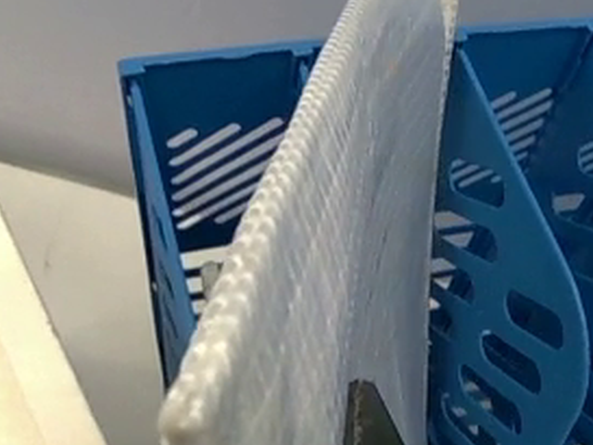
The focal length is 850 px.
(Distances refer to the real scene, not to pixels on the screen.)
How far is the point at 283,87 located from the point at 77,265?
0.326m

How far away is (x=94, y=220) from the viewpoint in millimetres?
587

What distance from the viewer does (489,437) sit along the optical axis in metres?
0.306

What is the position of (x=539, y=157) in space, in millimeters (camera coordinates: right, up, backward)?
(95, 25, -330)

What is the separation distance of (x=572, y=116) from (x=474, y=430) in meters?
0.122

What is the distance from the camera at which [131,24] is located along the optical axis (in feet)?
1.626

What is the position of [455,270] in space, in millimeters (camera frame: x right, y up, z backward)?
(57, -17, -303)

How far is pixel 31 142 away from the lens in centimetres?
60.7

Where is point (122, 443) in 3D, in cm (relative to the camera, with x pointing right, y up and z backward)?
(-10.1, -13.0, -49.6)

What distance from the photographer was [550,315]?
256 millimetres

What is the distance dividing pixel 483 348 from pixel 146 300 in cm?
30.6

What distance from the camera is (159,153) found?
0.930ft

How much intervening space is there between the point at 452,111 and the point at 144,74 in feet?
0.320

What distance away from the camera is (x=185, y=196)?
0.311 m

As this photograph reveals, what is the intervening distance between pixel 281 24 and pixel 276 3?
0.014 meters

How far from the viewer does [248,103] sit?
28.3 centimetres

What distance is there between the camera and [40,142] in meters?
0.605
